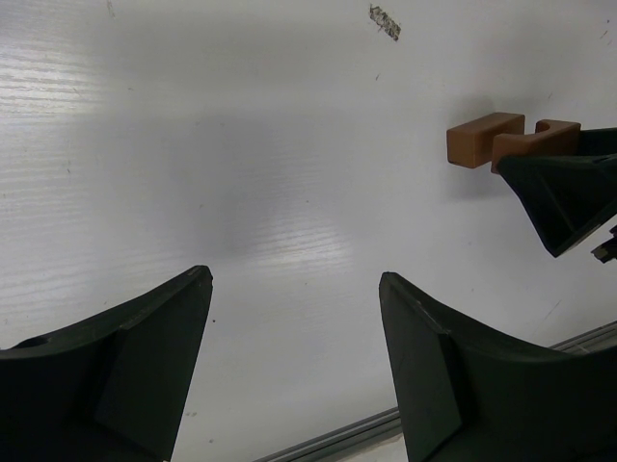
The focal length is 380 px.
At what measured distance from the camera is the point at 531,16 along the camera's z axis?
32.0cm

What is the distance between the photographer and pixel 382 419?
429 mm

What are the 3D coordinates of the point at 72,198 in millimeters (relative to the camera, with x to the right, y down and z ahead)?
(-138, -21, 219)

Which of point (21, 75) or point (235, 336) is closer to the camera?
point (21, 75)

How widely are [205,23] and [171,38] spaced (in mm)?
22

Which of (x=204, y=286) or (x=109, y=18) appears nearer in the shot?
(x=204, y=286)

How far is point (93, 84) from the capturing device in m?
0.205

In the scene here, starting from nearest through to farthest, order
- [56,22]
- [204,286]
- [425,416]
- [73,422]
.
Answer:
1. [73,422]
2. [425,416]
3. [204,286]
4. [56,22]

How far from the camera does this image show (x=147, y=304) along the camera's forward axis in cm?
10.1

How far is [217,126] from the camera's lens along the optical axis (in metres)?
0.241

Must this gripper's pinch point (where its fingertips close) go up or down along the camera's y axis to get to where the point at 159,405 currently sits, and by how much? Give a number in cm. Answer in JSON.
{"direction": "down", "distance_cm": 3.0}

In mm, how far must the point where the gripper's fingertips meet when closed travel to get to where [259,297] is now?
157

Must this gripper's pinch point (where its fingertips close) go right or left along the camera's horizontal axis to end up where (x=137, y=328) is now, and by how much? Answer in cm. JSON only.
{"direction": "left", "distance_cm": 3.4}

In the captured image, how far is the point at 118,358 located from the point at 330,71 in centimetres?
23.5

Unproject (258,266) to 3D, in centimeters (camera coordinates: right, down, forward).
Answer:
(-3.8, 2.4, 29.0)

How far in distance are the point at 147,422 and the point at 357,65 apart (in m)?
0.252

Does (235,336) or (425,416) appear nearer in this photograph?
(425,416)

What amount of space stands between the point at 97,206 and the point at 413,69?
242mm

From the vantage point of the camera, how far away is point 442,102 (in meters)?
0.311

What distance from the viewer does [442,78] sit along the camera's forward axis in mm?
303

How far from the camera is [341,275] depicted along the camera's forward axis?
12.93 inches

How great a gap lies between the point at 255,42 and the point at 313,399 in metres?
0.314

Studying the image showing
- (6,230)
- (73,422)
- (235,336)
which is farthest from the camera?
(235,336)

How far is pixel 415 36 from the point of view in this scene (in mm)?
279

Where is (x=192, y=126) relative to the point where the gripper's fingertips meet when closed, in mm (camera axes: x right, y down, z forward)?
(-66, -84, 85)

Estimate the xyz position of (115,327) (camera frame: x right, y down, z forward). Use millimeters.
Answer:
(-44, 21, 85)

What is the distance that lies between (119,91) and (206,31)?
6.1cm
